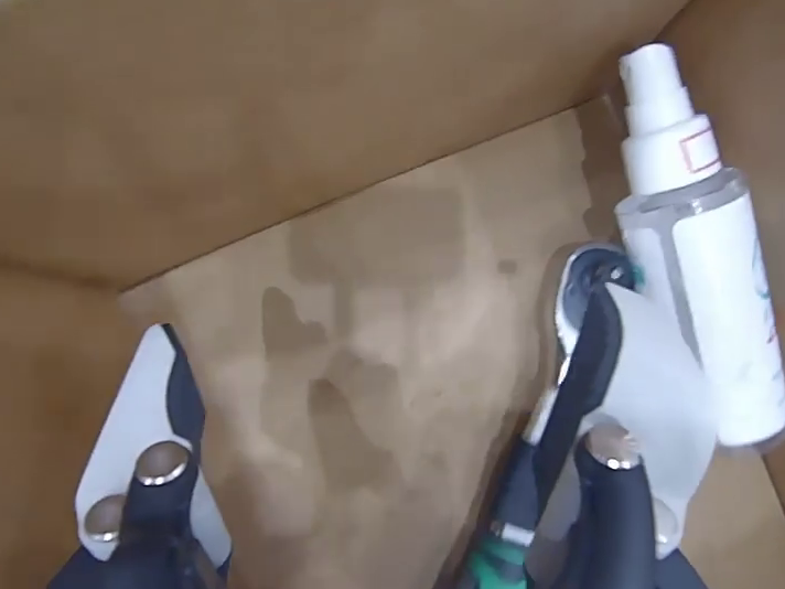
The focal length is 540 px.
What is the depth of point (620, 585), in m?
0.065
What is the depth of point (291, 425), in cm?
21.2
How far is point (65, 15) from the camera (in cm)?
7.4
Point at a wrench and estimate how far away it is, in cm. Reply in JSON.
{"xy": [589, 339], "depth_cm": 10.2}
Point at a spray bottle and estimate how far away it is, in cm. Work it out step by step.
Location: (707, 295)
Opposite edges: (649, 45), (734, 448)
Apparent size = √((734 - 649)² + (448 - 45)²) = 412 px
Actual size ≈ 13.1 cm
Distance from the camera = focal length × actual size / apparent size = 540 × 13.1 / 412 = 17.2 cm
